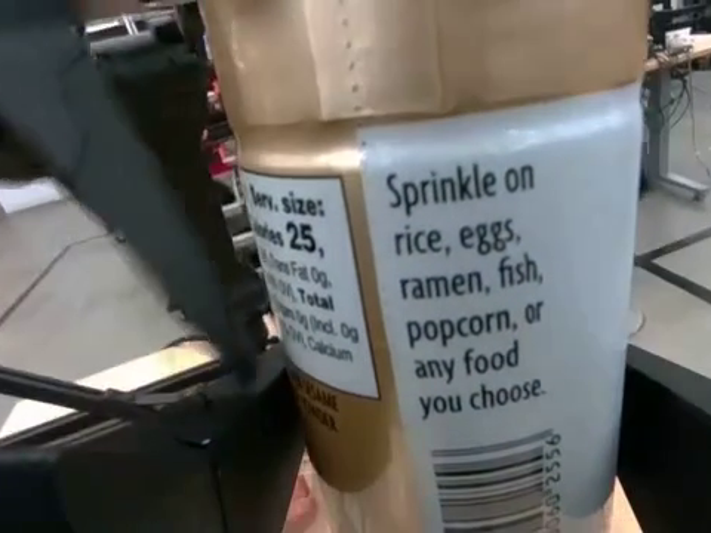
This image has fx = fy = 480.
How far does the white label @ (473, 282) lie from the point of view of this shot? 2.3 inches.
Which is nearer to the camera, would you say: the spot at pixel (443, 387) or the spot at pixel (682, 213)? The spot at pixel (443, 387).
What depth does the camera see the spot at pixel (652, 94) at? 94.2 inches.
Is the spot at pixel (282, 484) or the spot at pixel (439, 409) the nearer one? The spot at pixel (439, 409).
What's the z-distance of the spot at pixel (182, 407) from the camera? 2.8 inches.
